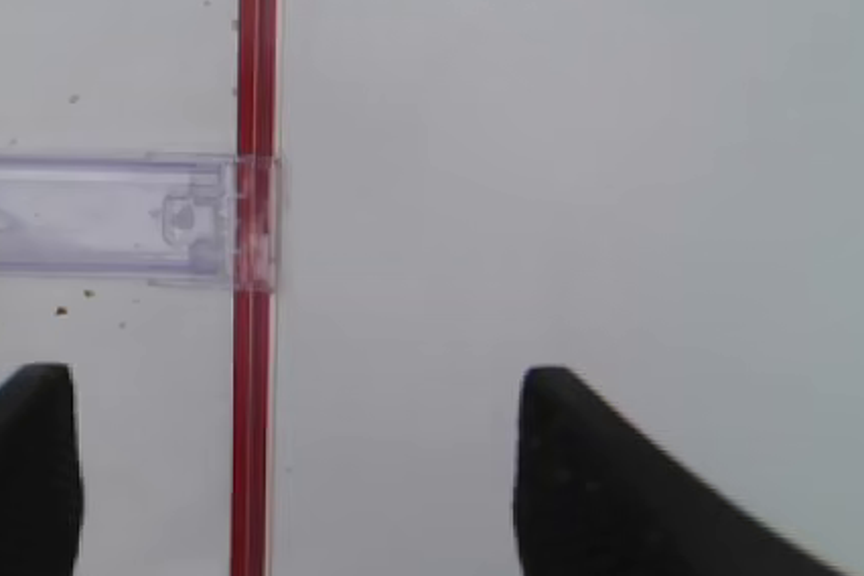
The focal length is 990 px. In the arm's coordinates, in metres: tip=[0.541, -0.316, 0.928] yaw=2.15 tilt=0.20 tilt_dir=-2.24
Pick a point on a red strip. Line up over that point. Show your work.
Red strip: pixel (256, 120)
Spot straight below the gripper: (331, 184)
Error right in the picture ≈ -0.022 m
Error up in the picture ≈ 0.018 m
Picture right, in the arm's axes = (cos(yaw), sin(yaw)) = (cos(2.15), sin(2.15)) = (-0.547, 0.837)
Picture up, in the arm's axes = (-sin(yaw), cos(yaw)) = (-0.837, -0.547)
Move = error right × picture right + error up × picture up = -0.022 × (-0.547, 0.837) + 0.018 × (-0.837, -0.547) = (-0.003, -0.028) m
Target = tip + move = (0.541, -0.316) + (-0.003, -0.028) = (0.538, -0.344) m
Length of the move = √((-0.003)² + (-0.028)²) = 0.028 m
Lined up before moving (within 0.02 m)? 0.028 ≥ 0.02, so no
